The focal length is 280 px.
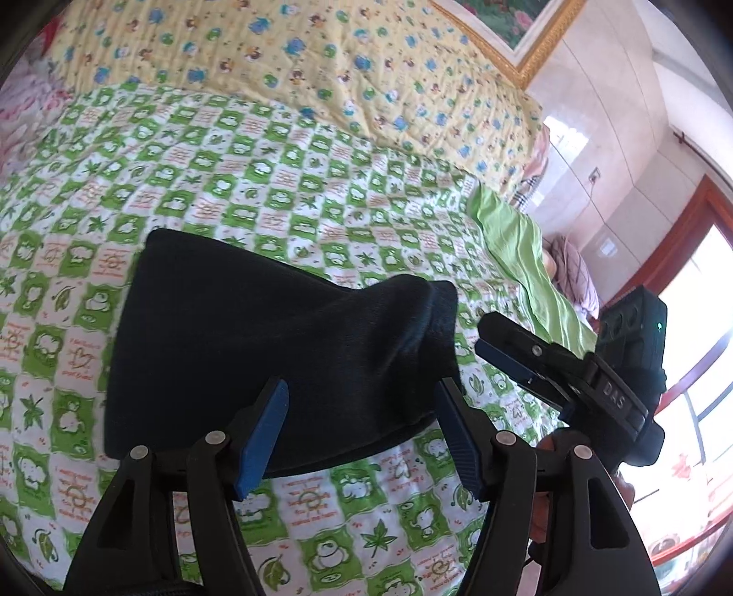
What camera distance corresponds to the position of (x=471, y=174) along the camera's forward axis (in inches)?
23.28

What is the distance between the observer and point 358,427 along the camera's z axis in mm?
162

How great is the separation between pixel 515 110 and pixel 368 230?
0.684 m

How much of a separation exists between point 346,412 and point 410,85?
23.86 inches

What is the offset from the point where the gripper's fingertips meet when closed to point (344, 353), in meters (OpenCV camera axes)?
(-0.010, -0.007, 0.035)

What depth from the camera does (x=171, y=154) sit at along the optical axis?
0.273 metres

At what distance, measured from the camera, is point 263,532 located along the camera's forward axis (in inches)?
5.01

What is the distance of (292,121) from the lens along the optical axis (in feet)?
1.299

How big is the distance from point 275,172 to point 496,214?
556 millimetres

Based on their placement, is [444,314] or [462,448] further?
[444,314]

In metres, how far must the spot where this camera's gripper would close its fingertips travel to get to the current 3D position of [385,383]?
0.051

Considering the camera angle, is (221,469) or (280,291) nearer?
(221,469)

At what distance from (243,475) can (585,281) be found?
5.878 ft

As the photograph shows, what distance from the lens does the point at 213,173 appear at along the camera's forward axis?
0.302 m

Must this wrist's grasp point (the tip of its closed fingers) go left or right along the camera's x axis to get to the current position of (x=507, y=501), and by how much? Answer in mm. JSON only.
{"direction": "right", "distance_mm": 34}

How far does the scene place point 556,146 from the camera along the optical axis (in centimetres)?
86.4

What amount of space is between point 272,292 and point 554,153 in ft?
4.418

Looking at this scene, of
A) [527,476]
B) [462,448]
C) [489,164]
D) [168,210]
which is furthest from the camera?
[489,164]

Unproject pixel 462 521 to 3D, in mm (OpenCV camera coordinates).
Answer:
(86, 184, 177)

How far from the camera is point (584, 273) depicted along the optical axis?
1.265 meters

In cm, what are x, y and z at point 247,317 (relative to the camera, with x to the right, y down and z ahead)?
(-6.8, 0.7, 15.8)

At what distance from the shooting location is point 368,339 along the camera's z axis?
6.82 inches

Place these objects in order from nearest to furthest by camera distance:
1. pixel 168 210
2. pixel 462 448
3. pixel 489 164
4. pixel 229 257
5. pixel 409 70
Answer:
pixel 462 448 → pixel 229 257 → pixel 168 210 → pixel 409 70 → pixel 489 164

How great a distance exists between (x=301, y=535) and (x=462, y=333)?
0.286 meters

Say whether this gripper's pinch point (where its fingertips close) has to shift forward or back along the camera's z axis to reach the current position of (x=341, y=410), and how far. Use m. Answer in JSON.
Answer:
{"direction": "forward", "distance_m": 0.028}

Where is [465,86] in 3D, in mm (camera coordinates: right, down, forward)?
(256, -543, 503)
